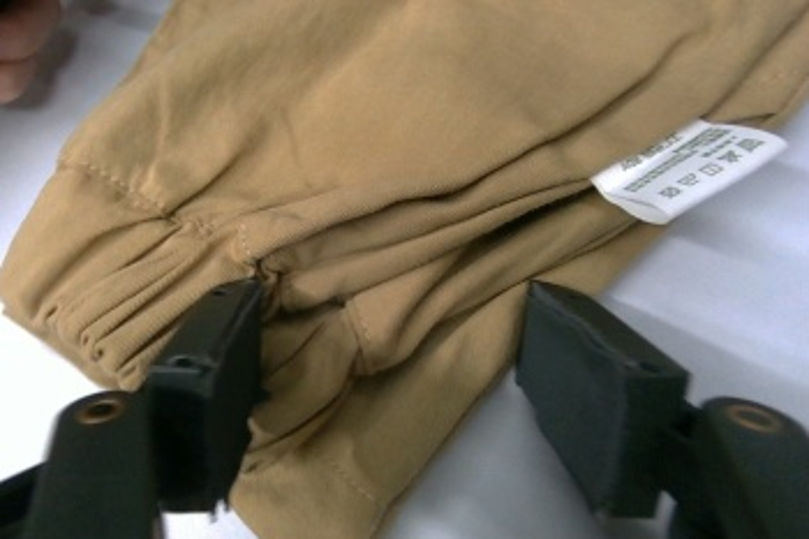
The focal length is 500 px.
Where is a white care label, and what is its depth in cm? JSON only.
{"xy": [659, 181], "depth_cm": 7.6}
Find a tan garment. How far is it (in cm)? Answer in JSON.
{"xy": [347, 149], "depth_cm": 10.2}
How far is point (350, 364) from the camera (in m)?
0.08
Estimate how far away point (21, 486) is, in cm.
6.1
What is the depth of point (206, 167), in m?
0.11
